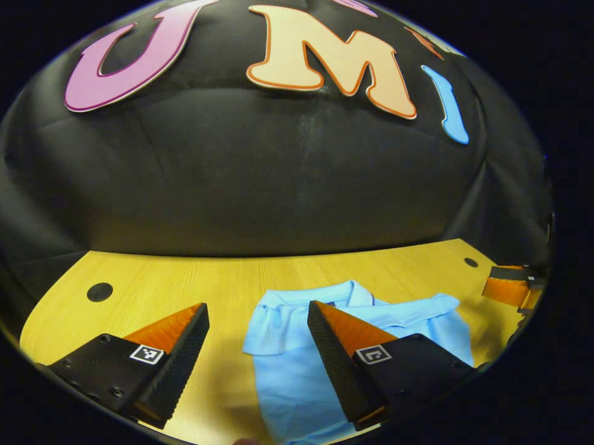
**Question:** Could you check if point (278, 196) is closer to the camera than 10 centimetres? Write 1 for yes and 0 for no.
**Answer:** 0

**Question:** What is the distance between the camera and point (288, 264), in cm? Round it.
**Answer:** 35 centimetres

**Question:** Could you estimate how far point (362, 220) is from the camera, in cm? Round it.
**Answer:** 38 centimetres

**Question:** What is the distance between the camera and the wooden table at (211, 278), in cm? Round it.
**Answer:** 28 centimetres

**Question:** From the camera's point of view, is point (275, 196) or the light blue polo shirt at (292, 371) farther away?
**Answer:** point (275, 196)

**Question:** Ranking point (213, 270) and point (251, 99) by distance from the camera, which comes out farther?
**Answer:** point (213, 270)

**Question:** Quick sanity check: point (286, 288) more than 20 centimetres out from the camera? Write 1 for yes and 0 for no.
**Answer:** 1

